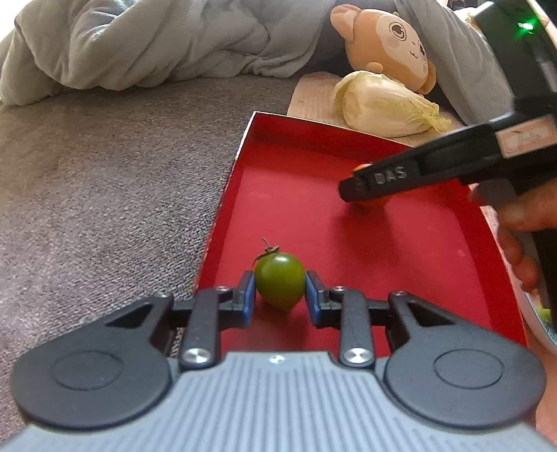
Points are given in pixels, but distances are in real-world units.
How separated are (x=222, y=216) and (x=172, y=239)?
0.161 ft

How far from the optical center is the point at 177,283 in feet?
0.57

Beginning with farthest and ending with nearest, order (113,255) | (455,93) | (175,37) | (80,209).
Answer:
(455,93) > (175,37) > (80,209) > (113,255)

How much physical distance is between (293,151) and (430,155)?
17.8cm

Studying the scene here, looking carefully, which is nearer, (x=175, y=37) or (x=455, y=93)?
(x=175, y=37)

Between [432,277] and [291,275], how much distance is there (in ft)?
0.45

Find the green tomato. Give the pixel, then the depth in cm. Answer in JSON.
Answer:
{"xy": [279, 285], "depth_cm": 14.1}

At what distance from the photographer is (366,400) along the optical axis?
1.85 inches

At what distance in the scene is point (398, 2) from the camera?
36.2cm

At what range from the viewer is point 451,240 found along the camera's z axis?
0.23 m

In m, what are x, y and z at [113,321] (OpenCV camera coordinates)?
(-0.053, 0.032, 0.073)

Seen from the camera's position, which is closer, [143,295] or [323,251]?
[143,295]

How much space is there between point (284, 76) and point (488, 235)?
1.304ft

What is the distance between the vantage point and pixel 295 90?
399 mm

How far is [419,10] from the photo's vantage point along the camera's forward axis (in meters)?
0.35

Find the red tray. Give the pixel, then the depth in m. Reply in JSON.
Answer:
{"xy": [303, 219], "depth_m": 0.220}

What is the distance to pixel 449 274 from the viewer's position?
0.672 ft

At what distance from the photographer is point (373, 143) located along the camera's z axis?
270 millimetres

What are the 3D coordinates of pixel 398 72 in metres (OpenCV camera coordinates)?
(0.195, -0.246, 0.361)
